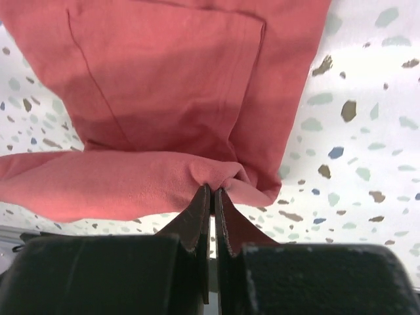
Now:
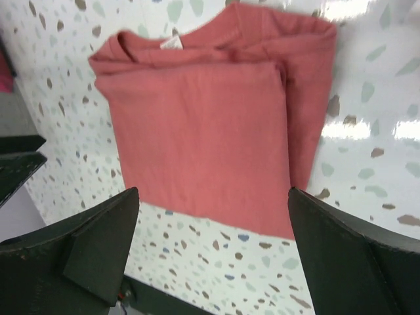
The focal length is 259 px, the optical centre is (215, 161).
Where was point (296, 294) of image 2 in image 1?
[287, 209]
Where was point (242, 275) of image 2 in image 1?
hidden
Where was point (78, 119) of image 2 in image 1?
out of view
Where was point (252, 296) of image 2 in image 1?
hidden
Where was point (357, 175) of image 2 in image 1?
[374, 23]
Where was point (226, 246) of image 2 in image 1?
hidden
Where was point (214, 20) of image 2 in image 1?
out of view
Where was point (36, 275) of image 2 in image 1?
on the gripper
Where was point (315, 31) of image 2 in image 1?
out of view
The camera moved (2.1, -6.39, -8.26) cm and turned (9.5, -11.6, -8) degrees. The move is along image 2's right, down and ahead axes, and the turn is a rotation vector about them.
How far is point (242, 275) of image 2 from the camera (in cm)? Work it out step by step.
Match in image 1: hidden, so can't triangulate
Depth ~ 40.6 cm
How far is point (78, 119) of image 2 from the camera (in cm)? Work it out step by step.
Match in image 1: out of view, so can't triangulate
Depth ~ 44.2 cm
